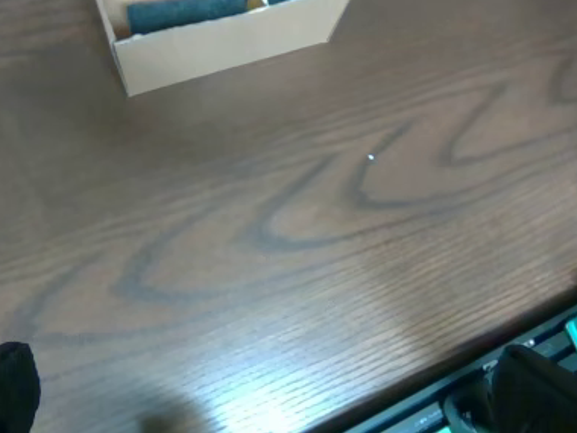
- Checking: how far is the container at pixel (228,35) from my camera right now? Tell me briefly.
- Estimated at 36.9 cm.
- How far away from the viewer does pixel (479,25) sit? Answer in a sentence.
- It's about 49.6 cm away.
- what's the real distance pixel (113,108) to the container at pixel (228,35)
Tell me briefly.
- Roughly 12.4 cm in a straight line.
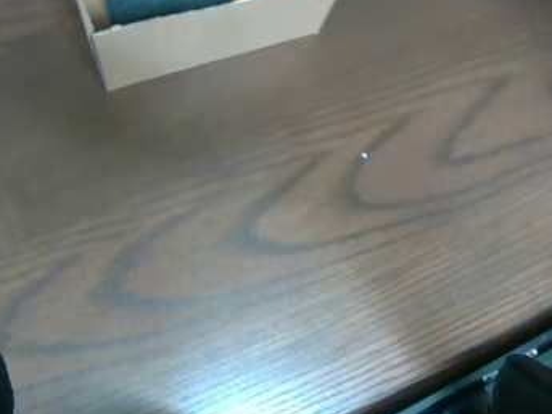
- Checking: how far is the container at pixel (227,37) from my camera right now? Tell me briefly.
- Estimated at 40.3 cm.
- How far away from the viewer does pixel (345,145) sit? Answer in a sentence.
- It's about 45.2 cm away.
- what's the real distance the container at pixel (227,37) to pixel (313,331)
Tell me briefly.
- Roughly 24.0 cm in a straight line.
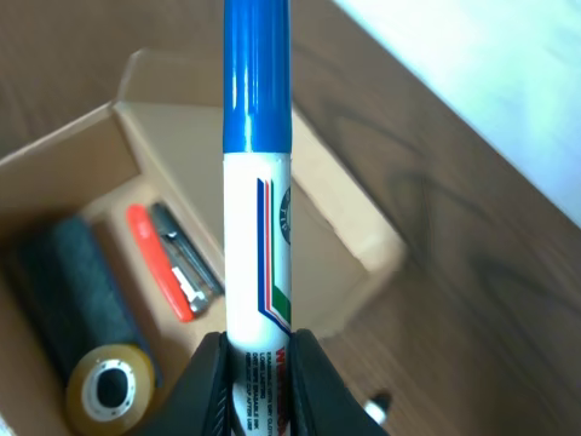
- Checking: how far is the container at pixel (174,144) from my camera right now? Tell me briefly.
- Estimated at 26.5 cm.
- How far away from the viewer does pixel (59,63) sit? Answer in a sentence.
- It's about 36.5 cm away.
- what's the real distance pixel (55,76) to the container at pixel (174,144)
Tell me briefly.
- Roughly 19.5 cm in a straight line.
